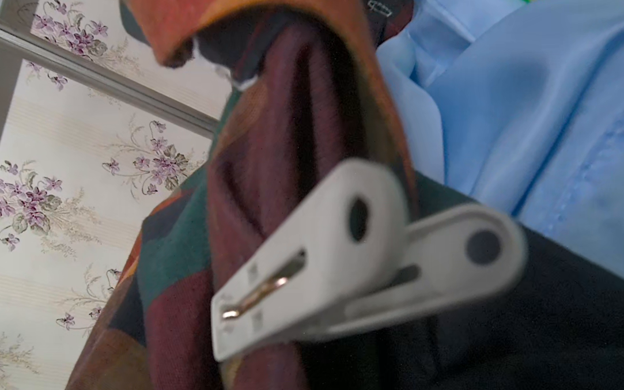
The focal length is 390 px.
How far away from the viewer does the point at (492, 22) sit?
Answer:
Approximately 161 millimeters.
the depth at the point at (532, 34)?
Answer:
Roughly 133 millimeters from the viewpoint.
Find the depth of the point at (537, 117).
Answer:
The depth is 125 millimeters.
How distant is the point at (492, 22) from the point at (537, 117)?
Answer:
Roughly 54 millimeters in a straight line.
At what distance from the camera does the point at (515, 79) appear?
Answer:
The camera is 135 millimeters from the point at (515, 79).
